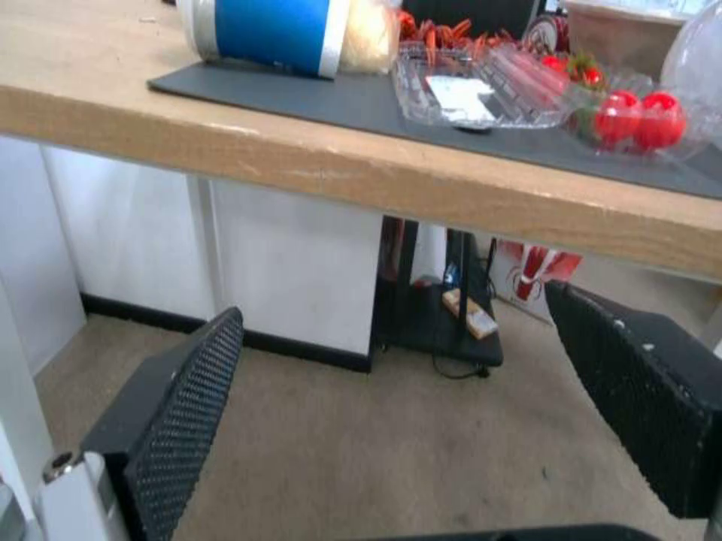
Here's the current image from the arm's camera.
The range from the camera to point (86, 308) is 114.1 cm.
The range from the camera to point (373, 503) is 84.4 cm.
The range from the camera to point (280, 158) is 20.0 cm.
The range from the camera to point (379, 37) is 32.3 cm.
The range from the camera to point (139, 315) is 113.3 cm.
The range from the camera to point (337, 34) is 28.1 cm.
